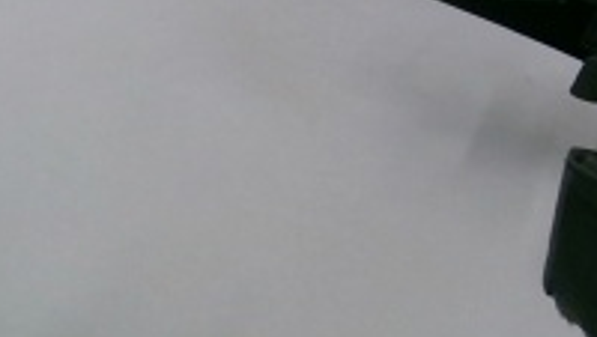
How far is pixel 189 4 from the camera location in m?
0.490

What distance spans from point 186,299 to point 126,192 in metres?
0.069

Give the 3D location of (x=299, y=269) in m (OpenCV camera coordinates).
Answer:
(-0.001, 0.047, 0.312)

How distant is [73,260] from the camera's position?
27.2 centimetres

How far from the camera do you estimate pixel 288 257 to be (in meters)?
0.316

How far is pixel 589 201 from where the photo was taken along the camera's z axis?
9.3 centimetres

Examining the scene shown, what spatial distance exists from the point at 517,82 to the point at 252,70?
221 millimetres

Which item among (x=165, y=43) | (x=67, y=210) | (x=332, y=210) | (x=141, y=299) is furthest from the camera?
(x=165, y=43)

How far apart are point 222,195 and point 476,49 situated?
1.044 feet

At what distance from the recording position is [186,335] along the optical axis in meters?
0.263

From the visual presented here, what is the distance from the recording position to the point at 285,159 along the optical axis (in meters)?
0.375

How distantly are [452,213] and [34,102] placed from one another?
0.796ft

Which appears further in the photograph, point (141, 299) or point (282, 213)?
point (282, 213)

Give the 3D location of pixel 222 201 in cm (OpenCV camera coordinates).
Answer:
(-4.0, 1.7, 33.2)

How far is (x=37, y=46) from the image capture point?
38.8cm

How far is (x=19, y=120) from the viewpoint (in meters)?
0.329

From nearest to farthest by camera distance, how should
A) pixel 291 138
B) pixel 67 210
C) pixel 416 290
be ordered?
pixel 67 210 → pixel 416 290 → pixel 291 138

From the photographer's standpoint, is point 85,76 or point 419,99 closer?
point 85,76

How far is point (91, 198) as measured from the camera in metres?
0.304

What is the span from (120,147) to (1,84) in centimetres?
8.3

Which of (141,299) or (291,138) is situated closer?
(141,299)

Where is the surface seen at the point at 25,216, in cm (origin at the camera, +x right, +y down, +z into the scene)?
(-12.5, 2.2, 28.2)

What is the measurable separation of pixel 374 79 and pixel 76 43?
21.2 centimetres
